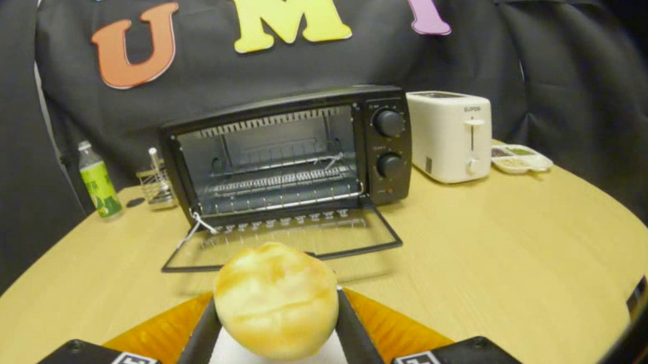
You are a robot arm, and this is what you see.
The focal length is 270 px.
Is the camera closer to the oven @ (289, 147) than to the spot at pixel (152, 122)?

Yes

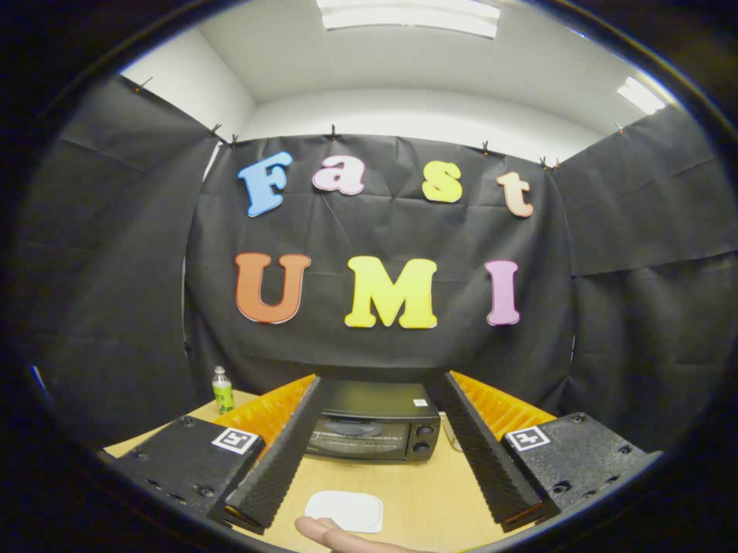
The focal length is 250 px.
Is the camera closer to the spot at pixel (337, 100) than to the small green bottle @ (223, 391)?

No

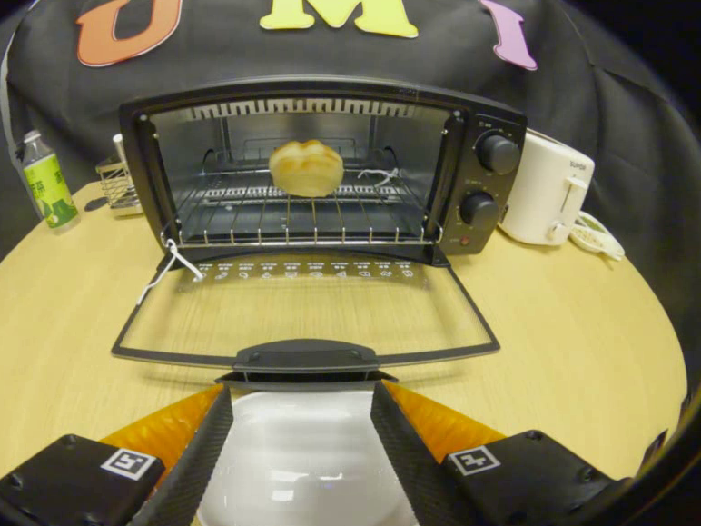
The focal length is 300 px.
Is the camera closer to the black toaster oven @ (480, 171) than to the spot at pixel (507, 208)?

Yes

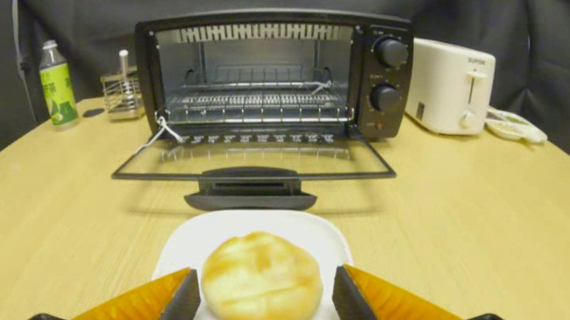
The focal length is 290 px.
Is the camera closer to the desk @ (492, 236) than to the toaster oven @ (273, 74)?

Yes

